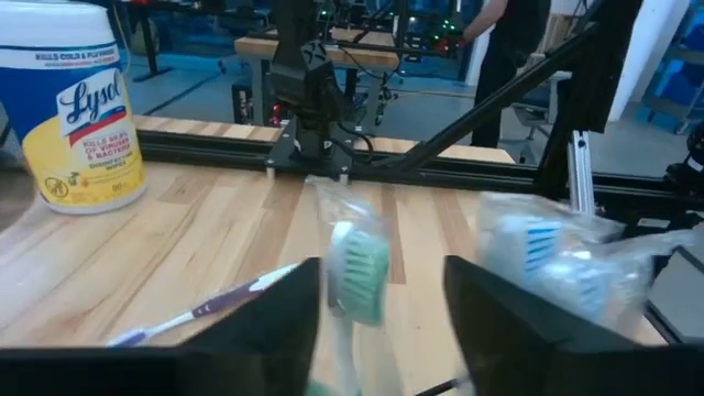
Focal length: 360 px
Operator: Forward gap along the tool axis between gripper tips and the packaged toothbrush near (355, 257)?
Robot: 0.4 inches
Operator: How far does the wipes canister sit to either side of the jaws?
A. right: 11.4 inches
B. left: 11.4 inches
Robot: B
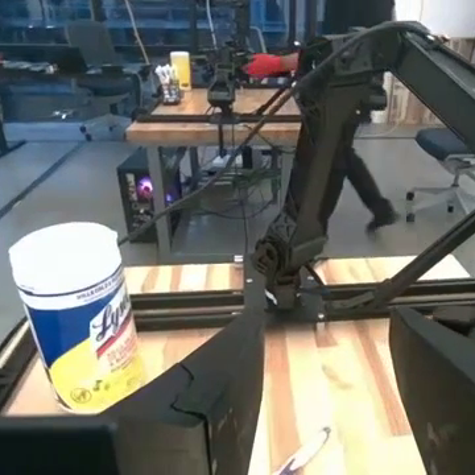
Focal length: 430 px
Operator: Forward gap along the tool axis between gripper tips and the wipes canister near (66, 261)?
A. 31.1 inches
B. 19.1 inches
C. 50.6 inches
D. 11.8 inches
Robot: D
Operator: How far does the wipes canister sit to either side of the jaws?
A. right: 9.4 inches
B. left: 9.4 inches
Robot: B
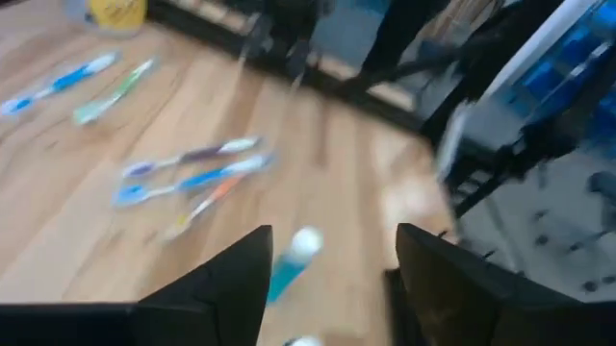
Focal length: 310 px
Operator: Forward gap along the tool axis between gripper tips and the white cap near (306, 243)?
A. 2.2 inches
B. 4.6 inches
C. 1.0 inches
Robot: B
Operator: How far does the white cap near (306, 243) sit to either side of the jaws?
Robot: Left: 0.5 inches
